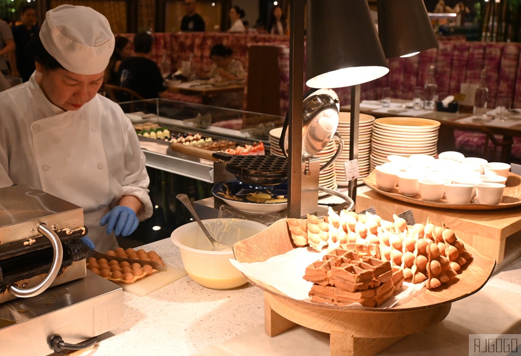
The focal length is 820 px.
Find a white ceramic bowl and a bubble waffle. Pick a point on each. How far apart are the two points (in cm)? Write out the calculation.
White ceramic bowl: pixel (213, 260), depth ~ 191.0 cm
Bubble waffle: pixel (124, 266), depth ~ 202.8 cm
Offset in the image plane ~ 22.7 cm
Depth offset = 202.8 - 191.0 = 11.8 cm
Distance = sqrt(offset in the image plane**2 + depth offset**2) = sqrt(22.7**2 + 11.8**2) = 25.6 cm
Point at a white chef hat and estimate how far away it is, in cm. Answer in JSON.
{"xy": [78, 38], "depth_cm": 232.2}
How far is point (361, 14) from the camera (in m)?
1.741
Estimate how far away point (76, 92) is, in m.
2.397
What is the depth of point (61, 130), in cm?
247.8
